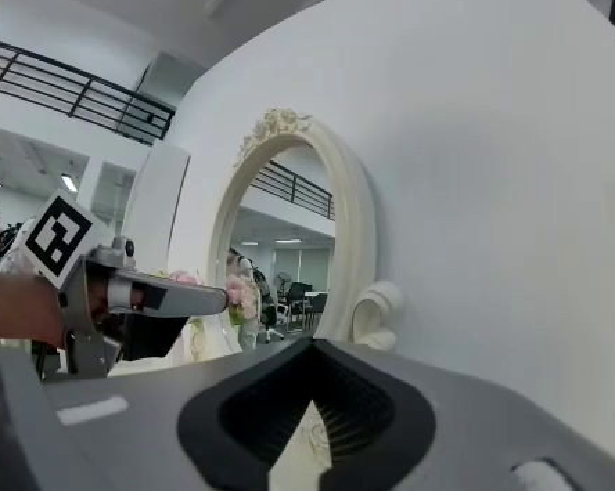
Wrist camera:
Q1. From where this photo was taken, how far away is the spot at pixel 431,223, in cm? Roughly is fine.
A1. 27 cm

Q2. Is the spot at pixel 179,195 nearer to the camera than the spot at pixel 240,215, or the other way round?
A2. The spot at pixel 240,215

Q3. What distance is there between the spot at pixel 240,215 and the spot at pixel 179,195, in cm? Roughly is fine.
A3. 87 cm

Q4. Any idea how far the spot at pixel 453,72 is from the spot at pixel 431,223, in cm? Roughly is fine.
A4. 29 cm

